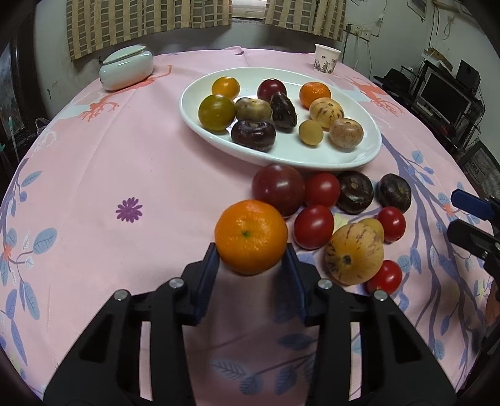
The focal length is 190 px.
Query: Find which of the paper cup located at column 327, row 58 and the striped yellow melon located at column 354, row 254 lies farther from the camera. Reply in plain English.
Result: Between the paper cup located at column 327, row 58 and the striped yellow melon located at column 354, row 254, the one lying at greater depth is the paper cup.
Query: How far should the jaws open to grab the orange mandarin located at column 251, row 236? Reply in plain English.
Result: The real-world width of the orange mandarin located at column 251, row 236 is close to 0.043 m.
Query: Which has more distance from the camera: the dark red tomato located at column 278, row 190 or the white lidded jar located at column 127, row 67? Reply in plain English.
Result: Between the white lidded jar located at column 127, row 67 and the dark red tomato located at column 278, row 190, the one lying at greater depth is the white lidded jar.
